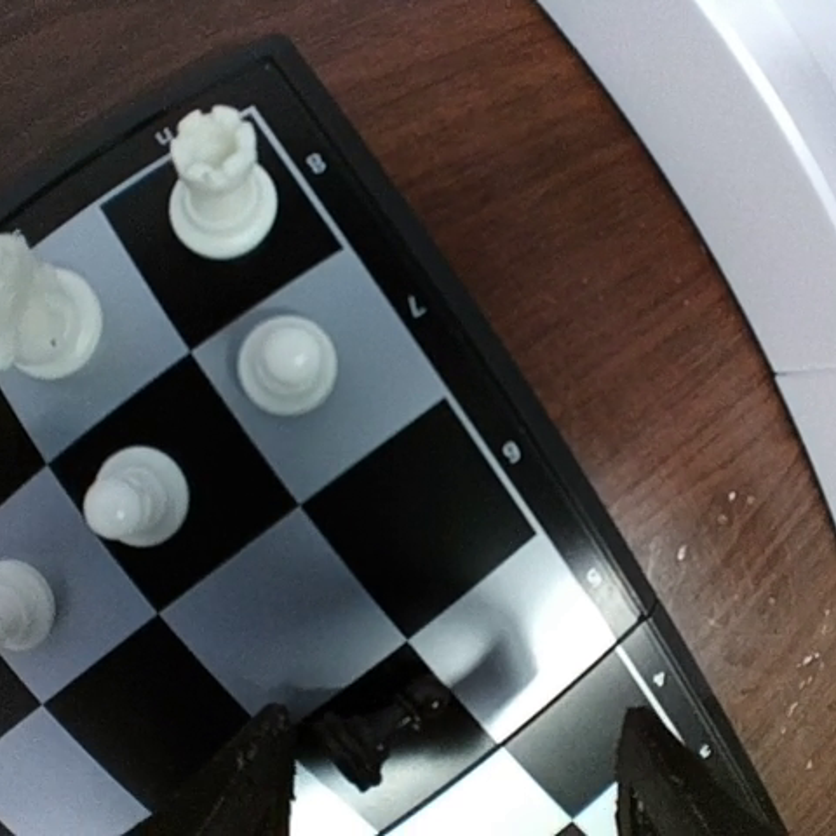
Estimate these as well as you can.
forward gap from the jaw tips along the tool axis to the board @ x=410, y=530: 2.3 centimetres
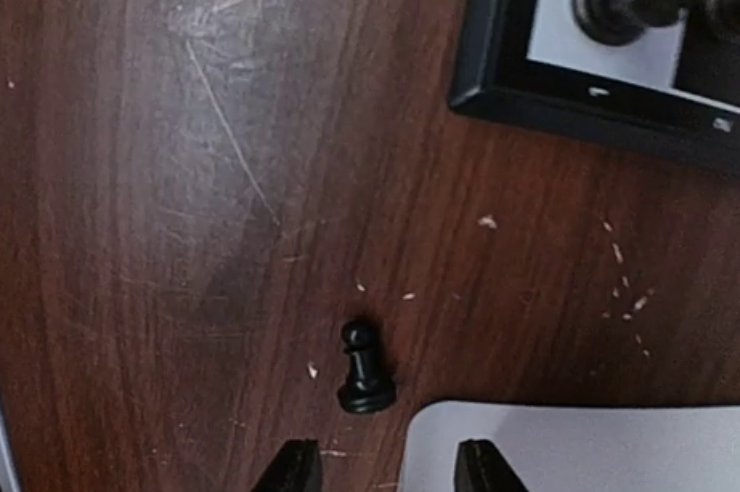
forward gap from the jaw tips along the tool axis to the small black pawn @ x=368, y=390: 4.2 centimetres
